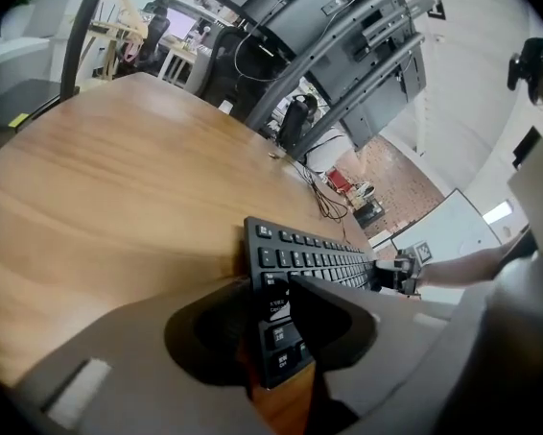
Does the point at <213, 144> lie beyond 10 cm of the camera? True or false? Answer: True
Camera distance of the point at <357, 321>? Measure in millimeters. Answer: 44 mm
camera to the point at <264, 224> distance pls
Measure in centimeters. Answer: 12.7 cm
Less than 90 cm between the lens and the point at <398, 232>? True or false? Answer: False
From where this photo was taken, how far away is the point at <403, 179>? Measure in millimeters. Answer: 2928 mm
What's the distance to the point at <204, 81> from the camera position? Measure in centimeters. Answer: 61.0 cm
